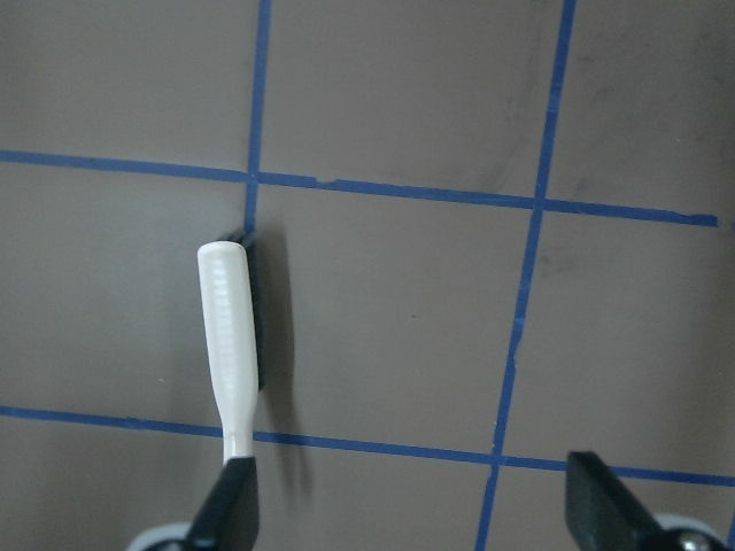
Operator: left or right of the gripper, the white brush handle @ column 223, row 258? Use a full sentence.
Robot: The side of the gripper that the white brush handle is on is the left.
Operator: In the gripper's frame of reference, is the white brush handle up or down from the jaws' axis, and how much? Use a full sentence.
Robot: In end-effector coordinates, the vertical delta from the gripper's pointing axis to the white brush handle is 48 mm up.
Operator: Please report the distance between the lens and the white brush handle. Use a full sentence.
Robot: The white brush handle sits 409 mm from the camera.
